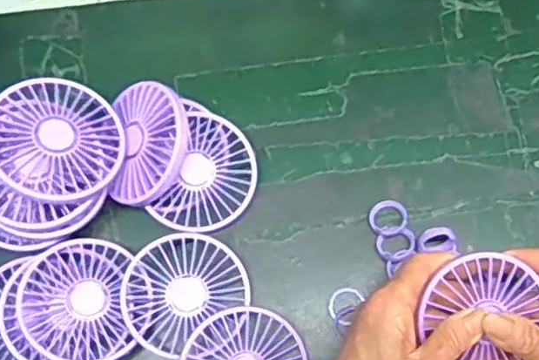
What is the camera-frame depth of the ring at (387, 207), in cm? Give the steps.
Edge pixels: (367, 218), (408, 218)
True span across the line of sight ≈ 3.1 cm
Span in pixels = 408 - 367 = 41 px
Focal length ≈ 640 px
Depth = focal length * true span / span in pixels = 640 * 3.1 / 41 = 48.4 cm
